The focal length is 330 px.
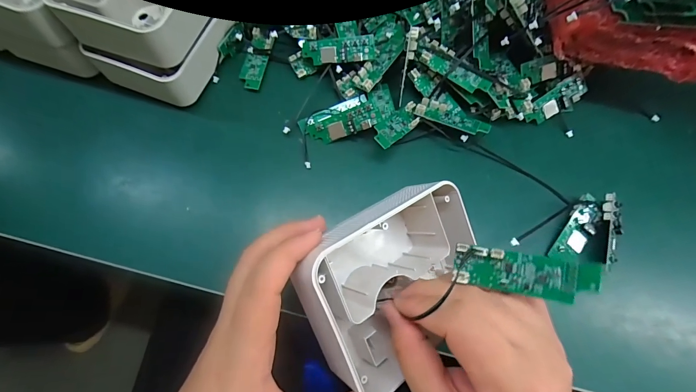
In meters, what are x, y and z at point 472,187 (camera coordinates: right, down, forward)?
(0.124, -0.008, 0.327)

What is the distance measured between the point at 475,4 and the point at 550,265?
0.26 m

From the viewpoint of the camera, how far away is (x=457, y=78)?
31.1cm

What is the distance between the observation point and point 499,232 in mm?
324

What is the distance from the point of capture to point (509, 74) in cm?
32.6

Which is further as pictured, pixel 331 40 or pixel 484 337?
pixel 331 40

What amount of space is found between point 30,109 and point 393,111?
364 millimetres

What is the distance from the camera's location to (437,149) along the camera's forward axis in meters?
0.33

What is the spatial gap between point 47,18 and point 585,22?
17.13 inches

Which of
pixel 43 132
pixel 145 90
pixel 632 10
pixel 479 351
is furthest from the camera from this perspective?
pixel 43 132

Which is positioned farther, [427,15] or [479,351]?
[427,15]

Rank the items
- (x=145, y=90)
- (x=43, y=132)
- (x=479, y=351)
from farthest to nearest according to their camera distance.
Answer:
1. (x=43, y=132)
2. (x=145, y=90)
3. (x=479, y=351)

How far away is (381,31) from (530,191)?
0.713 ft

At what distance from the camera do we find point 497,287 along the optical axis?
0.600 ft

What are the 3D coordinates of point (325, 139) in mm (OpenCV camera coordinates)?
(-22, -54, 316)

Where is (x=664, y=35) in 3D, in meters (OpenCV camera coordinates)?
(0.265, -0.134, 0.274)

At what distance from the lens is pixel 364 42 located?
315mm

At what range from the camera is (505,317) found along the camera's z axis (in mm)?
172

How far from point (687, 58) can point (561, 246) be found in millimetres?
196

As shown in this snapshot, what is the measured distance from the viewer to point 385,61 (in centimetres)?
31.7

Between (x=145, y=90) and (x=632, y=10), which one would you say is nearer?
(x=632, y=10)

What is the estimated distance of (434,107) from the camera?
1.044 feet

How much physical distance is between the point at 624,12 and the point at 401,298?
28.8cm
